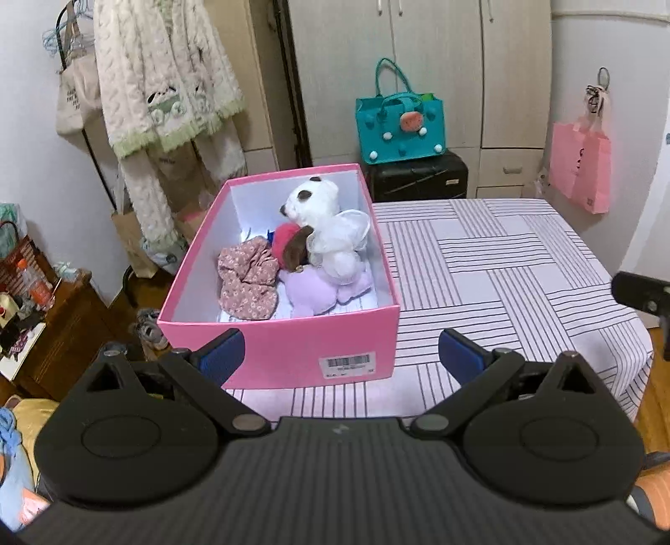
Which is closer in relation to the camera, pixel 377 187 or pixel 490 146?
pixel 377 187

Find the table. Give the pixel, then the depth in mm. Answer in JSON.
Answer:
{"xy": [502, 268], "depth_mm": 404}

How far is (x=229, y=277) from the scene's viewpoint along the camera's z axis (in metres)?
0.38

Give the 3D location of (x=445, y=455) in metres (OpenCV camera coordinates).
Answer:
(0.019, 0.035, 0.045)

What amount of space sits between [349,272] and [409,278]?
10.6 cm

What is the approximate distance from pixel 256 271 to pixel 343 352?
0.584 ft

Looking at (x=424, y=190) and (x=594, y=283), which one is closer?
(x=594, y=283)

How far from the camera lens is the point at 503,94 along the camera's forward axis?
99.5 centimetres

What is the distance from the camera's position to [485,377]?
0.248 ft

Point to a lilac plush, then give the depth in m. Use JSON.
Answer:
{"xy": [312, 293], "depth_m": 0.357}

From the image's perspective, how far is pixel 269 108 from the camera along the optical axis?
3.845 ft

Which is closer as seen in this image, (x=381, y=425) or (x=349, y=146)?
(x=381, y=425)

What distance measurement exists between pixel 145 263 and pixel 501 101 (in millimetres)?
1685

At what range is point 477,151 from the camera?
116.1 centimetres

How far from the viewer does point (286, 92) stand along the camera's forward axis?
4.119ft

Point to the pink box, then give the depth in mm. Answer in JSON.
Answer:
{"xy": [292, 340], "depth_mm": 240}

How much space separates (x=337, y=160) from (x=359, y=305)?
92.4 cm

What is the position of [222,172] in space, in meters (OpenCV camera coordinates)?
(-0.479, -0.358, 1.203)

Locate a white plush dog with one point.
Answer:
(323, 214)

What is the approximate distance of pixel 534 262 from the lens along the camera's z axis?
405mm

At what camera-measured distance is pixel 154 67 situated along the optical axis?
0.67 m
